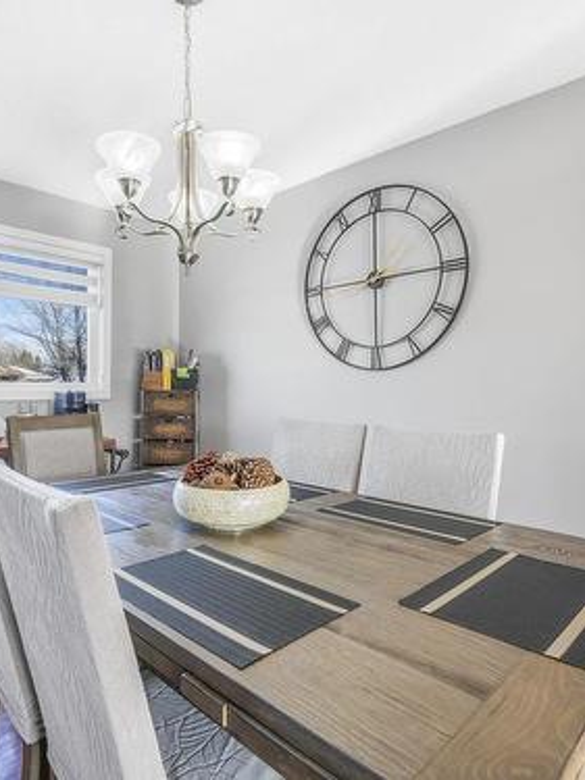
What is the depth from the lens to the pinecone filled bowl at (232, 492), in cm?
139.6
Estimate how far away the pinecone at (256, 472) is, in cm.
144.1
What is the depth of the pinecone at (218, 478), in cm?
140.7
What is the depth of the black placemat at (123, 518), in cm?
147.9
